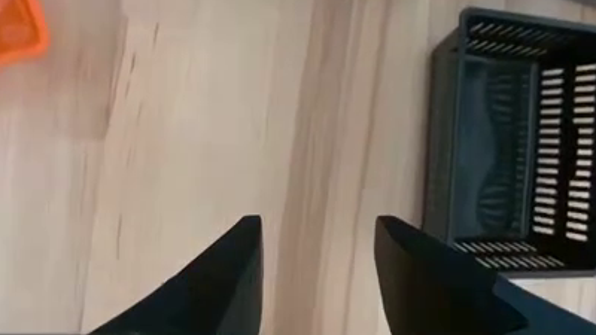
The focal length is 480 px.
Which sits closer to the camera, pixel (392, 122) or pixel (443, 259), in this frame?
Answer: pixel (443, 259)
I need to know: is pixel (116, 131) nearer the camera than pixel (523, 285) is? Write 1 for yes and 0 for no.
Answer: 1
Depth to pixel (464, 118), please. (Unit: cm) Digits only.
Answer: 34.3
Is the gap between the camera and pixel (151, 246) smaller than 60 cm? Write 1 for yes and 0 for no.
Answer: 1
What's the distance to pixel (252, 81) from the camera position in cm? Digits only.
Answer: 29.7
